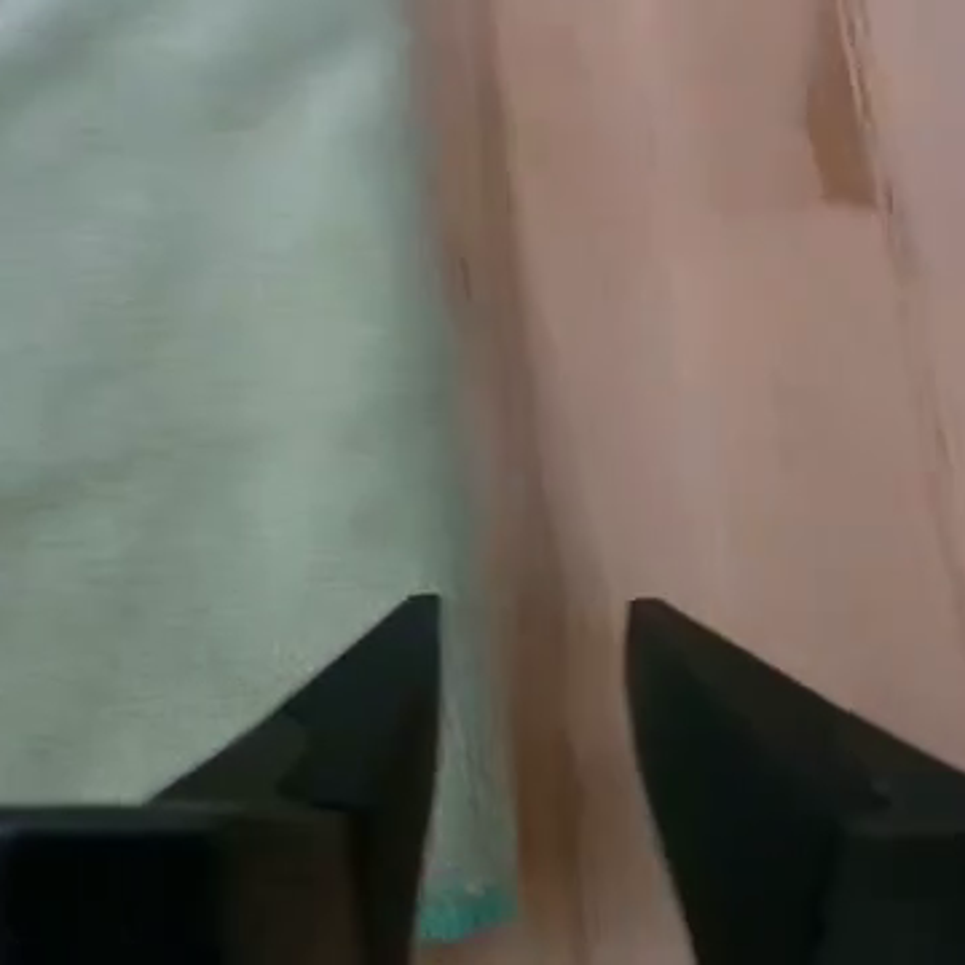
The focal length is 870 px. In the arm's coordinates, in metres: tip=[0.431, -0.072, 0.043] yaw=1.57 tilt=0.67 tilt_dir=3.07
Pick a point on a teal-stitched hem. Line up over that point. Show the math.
Teal-stitched hem: at (459, 912)
Where the gripper would land: (516, 678)
Error right in the picture ≈ -0.010 m
Error up in the picture ≈ -0.037 m
Picture right, in the arm's axes = (cos(yaw), sin(yaw)) = (cos(1.57), sin(1.57)) = (0.001, 1.000)
Picture up, in the arm's axes = (-sin(yaw), cos(yaw)) = (-1.000, 0.001)
Move = error right × picture right + error up × picture up = -0.010 × (0.001, 1.000) + (-0.037) × (-1.000, 0.001) = (0.037, -0.010) m
Goal = tip + move = (0.431, -0.072) + (0.037, -0.010) = (0.468, -0.082) m
Distance to move = √(0.037² + (-0.010)²) = 0.038 m
Lined up already (within 0.02 m)? 0.038 ≥ 0.02, so no
